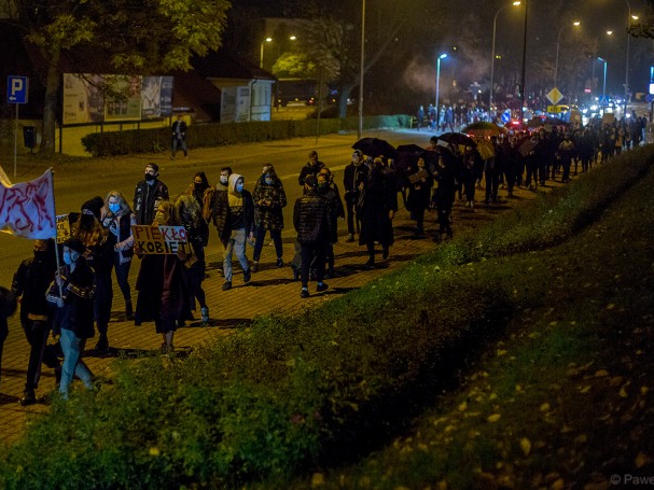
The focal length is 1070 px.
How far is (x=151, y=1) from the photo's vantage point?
116 feet

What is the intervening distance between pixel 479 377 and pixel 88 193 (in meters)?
19.5

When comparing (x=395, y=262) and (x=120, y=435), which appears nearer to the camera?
(x=120, y=435)

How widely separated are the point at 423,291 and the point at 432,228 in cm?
1064

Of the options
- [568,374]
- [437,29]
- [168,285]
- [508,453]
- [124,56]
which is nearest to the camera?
[508,453]

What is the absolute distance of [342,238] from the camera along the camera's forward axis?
19.8 metres

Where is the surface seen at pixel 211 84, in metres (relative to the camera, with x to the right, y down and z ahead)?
(-5.87, -8.17, 54.21)

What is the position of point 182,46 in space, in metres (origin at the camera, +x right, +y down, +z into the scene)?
(-4.96, -6.82, 36.60)

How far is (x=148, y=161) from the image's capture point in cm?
3729

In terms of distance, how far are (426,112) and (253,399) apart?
74557 millimetres

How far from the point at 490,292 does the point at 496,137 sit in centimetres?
2055

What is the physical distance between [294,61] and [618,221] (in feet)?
215

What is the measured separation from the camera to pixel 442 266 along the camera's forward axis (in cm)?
1357

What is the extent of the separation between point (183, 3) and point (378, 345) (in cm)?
2874

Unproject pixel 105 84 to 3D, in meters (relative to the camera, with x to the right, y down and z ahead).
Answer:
(-7.93, -5.74, 37.96)

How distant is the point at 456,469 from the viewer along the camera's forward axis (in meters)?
5.99

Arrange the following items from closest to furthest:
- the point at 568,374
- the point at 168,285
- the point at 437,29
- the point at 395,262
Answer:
1. the point at 568,374
2. the point at 168,285
3. the point at 395,262
4. the point at 437,29

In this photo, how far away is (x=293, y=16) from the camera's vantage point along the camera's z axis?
75.1m

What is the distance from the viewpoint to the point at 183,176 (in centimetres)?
3221

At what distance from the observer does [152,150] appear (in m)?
40.6

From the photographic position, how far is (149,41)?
3623 centimetres

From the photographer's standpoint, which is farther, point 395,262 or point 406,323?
point 395,262

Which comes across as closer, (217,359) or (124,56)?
(217,359)
